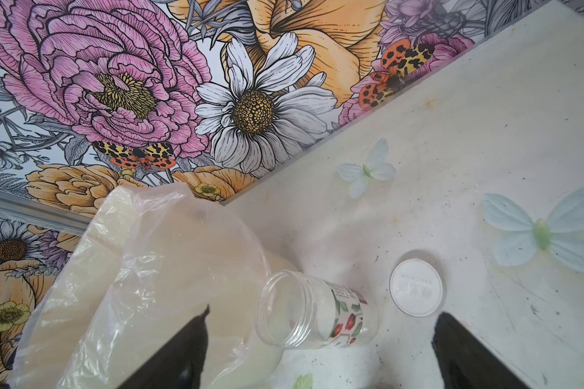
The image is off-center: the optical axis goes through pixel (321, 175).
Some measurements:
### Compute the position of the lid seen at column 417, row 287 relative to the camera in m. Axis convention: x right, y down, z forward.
0.123, 0.120, 0.308

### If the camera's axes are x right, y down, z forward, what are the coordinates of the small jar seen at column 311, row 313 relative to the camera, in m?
-0.006, 0.110, 0.225

